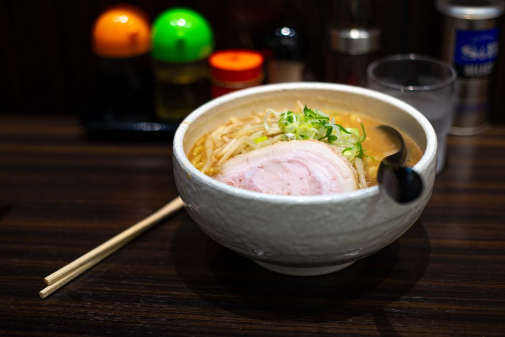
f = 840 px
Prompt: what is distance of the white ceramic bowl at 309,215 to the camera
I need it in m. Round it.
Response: ~0.53 m

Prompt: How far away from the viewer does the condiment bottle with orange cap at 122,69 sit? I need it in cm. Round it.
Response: ~81 cm

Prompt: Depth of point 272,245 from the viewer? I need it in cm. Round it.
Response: ~55 cm

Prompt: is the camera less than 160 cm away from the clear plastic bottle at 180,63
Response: Yes

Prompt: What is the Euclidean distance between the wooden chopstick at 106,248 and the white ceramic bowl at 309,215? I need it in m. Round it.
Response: ~0.18 m

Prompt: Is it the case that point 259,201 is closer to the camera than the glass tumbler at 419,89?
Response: Yes

